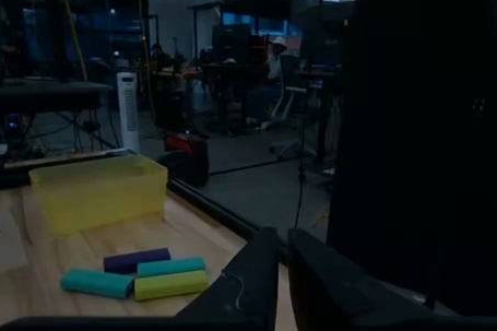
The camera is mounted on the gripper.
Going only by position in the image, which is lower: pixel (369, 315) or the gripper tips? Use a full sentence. In the image, pixel (369, 315) appears lower than the gripper tips.
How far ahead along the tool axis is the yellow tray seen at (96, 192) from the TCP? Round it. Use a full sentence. The yellow tray seen at (96, 192) lies ahead of the gripper tips, along the gripper axis, by 14 in.
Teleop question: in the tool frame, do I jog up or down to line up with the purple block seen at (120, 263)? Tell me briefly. Move down.
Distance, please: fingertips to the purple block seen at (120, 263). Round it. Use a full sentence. The purple block seen at (120, 263) lies roughly 13 in from the fingertips.
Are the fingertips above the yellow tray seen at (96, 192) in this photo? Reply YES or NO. NO.
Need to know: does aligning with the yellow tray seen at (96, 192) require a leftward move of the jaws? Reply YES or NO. YES.
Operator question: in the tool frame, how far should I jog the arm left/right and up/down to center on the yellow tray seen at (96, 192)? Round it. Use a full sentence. It's 9 in left and 5 in down in the gripper's frame.
